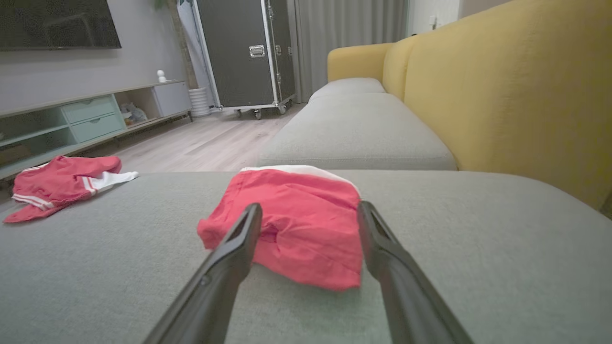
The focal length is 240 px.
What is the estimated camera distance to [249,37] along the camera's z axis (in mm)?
2346

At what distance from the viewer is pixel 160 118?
2517 mm

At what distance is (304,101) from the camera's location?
3.643 m

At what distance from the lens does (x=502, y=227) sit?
0.892ft

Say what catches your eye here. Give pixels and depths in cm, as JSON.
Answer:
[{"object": "low cabinet", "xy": [95, 115], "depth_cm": 185.5}, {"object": "garment", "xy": [296, 219], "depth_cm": 20.6}]

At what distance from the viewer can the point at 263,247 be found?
8.49 inches

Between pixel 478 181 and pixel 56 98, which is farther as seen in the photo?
pixel 56 98

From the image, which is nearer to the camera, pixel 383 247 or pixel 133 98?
pixel 383 247

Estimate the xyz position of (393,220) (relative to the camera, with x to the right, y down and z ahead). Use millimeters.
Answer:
(109, 36, 294)

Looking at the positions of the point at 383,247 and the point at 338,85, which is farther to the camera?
the point at 338,85

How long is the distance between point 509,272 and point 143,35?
365.2 cm

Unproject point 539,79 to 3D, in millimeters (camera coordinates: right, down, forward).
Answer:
(440, -211, 421)

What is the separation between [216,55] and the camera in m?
2.484

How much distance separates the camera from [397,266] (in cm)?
7.4

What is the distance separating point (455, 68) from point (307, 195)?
70.4 centimetres

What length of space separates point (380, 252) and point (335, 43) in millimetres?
3774

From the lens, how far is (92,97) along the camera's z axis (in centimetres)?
180.5

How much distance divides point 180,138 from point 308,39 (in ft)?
7.383
